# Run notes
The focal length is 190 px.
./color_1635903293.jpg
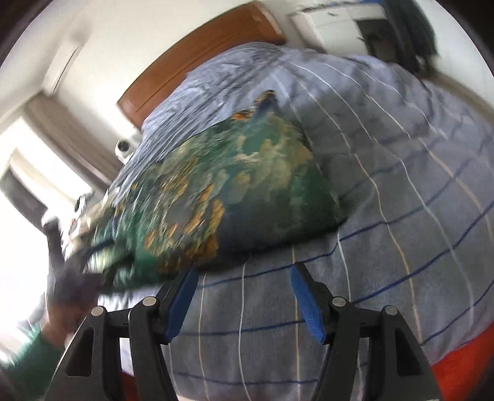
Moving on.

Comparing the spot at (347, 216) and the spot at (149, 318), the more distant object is the spot at (347, 216).
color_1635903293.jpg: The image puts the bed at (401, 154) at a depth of 13.1 centimeters.
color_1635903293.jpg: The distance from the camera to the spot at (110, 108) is 156.1 centimeters.
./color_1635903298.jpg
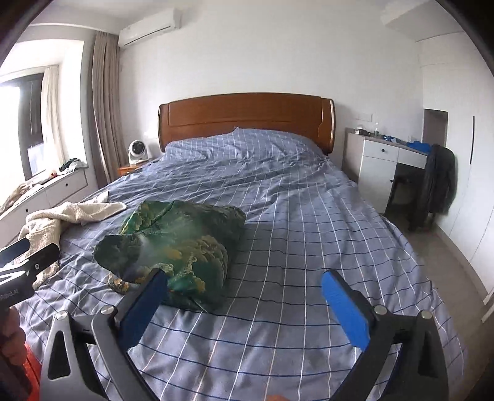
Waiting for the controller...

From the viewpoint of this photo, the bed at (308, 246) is 48.8 centimeters away.
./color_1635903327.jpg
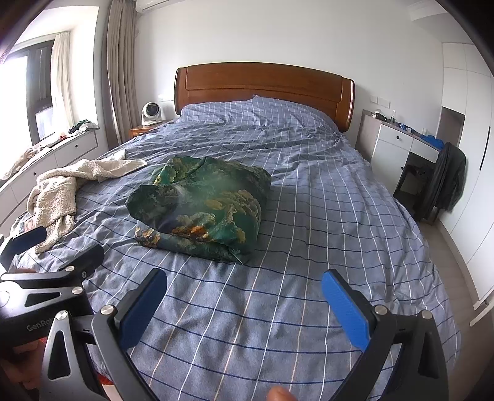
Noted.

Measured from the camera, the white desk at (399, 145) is 117.4 centimeters away.
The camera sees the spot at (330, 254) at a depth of 39.2 centimeters.
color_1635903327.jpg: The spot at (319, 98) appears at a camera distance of 141.6 centimeters.
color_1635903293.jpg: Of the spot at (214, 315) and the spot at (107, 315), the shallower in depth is the spot at (107, 315).
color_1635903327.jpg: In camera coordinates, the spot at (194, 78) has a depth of 150.7 centimeters.
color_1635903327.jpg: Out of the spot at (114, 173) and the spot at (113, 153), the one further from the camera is the spot at (113, 153).
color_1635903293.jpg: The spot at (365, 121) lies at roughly 18.0 centimeters from the camera.
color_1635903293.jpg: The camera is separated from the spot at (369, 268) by 9.7 centimeters.
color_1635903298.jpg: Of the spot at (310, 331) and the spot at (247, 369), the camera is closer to the spot at (247, 369).
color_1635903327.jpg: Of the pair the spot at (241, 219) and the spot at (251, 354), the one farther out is the spot at (241, 219).
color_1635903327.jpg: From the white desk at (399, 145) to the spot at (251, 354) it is 184.5 centimeters.
